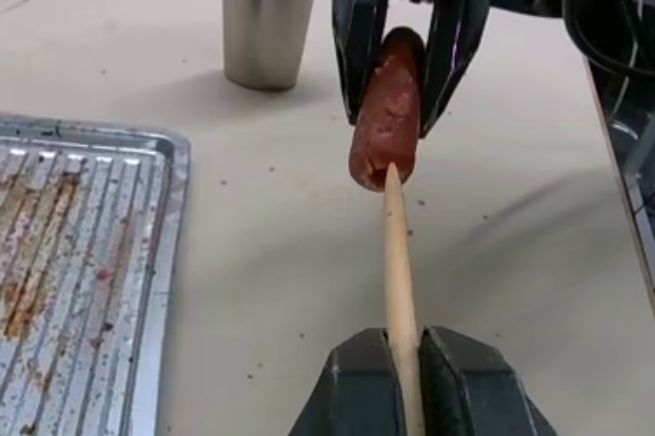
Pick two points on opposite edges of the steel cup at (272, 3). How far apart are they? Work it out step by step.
Real size ≈ 5.3 cm
Opposite edges: (221, 5), (311, 2)
Size in the image = √((311 − 221)² + (5 − 2)²) = 90 px
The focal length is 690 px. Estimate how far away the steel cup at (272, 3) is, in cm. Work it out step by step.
Depth = focal length × real size ÷ size in the image = 690 × 5.3 ÷ 90 = 40.6 cm
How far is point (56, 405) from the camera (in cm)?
20.8
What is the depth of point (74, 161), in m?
0.315
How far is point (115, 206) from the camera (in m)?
0.293
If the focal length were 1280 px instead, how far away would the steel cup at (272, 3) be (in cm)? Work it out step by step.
Depth = focal length × real size ÷ size in the image = 1280 × 5.3 ÷ 90 = 75.4 cm
